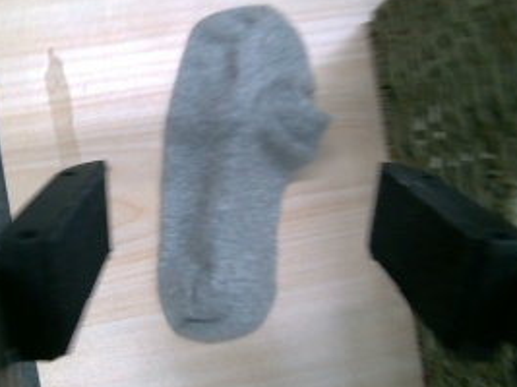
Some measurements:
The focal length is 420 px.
will need to grip the grey sock at pixel [235, 165], how wide is it
Give it in meters. No need to be exact. Use a full sentence. The physical width of the grey sock at pixel [235, 165] comes out to 0.06 meters.
I want to know how far the grey sock at pixel [235, 165] is from the camera. Give it in meters. No need to be exact. Use a full sentence. Seen from the camera, the grey sock at pixel [235, 165] lies at a depth of 0.18 meters.
Estimate the actual length of the grey sock at pixel [235, 165]. Give it in meters. No need to be exact. Use a full sentence. A ruler laid along the grey sock at pixel [235, 165] would read about 0.16 meters.
How far is the worktop at pixel [95, 59] away from the basket at pixel [502, 76]? Give it in meters. No need to be exact. Use a full sentence. Between the worktop at pixel [95, 59] and the basket at pixel [502, 76], the distance is 0.16 meters.
Which is farther from the spot the photo was taken from, the worktop at pixel [95, 59] or the basket at pixel [502, 76]? Use a full sentence. Checking the worktop at pixel [95, 59] against the basket at pixel [502, 76], the farther from the camera turns out to be the worktop.
